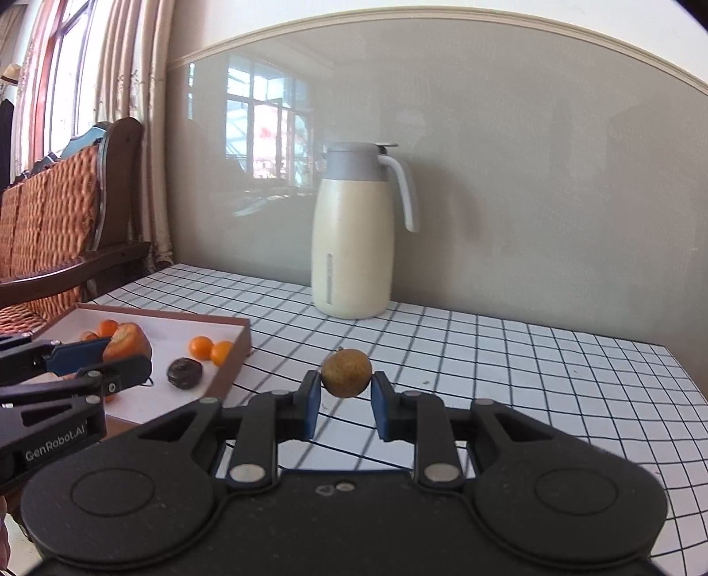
the point at [328, 99]/the point at [530, 379] closer to camera ... point at [530, 379]
estimated depth of the point at [214, 97] (mm) ... 644
the point at [469, 254] → the point at [214, 97] length (mm) ... 682
Euclidean distance the point at [247, 254] to the point at [239, 383] (mm) ... 445
3D dist the point at [328, 99] to the point at [187, 322] (mm) ... 485
